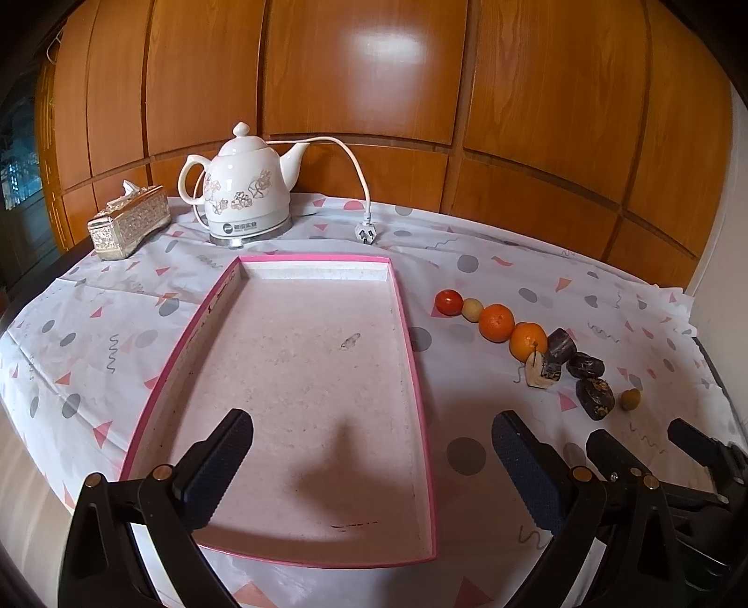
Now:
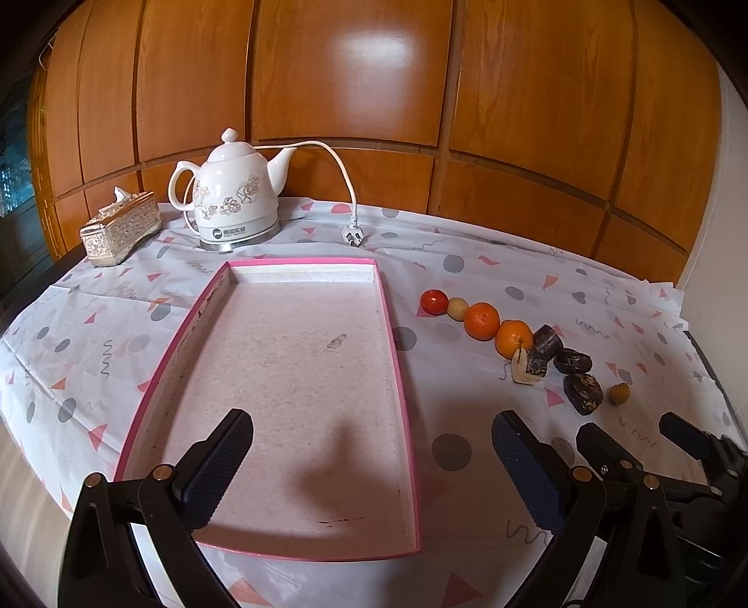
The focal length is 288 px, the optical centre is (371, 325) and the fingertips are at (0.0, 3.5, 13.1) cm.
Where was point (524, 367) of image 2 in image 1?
[539, 371]
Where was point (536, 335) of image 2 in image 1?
[551, 338]
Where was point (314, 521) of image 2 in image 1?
[325, 525]
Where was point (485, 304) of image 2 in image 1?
[500, 305]
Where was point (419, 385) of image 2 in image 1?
[434, 386]
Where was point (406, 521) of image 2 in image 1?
[421, 526]
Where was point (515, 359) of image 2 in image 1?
[530, 362]
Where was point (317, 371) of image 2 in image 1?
[330, 369]
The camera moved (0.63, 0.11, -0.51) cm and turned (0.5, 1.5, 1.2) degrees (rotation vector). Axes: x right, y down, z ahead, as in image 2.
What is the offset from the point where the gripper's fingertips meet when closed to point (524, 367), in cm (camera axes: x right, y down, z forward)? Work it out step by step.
Match in image 1: (539, 371)
Lens distortion: too large to triangulate
Depth by eye ~ 23.1 cm
Right of the camera ~ 13.8 cm
Down from the camera ~ 3.8 cm
From the fingertips = (right, down, depth) - fingertips = (13.8, 3.8, 23.1) - (0.0, 3.5, 13.1) = (13.8, 0.3, 10.0) cm
Between the fingers? no
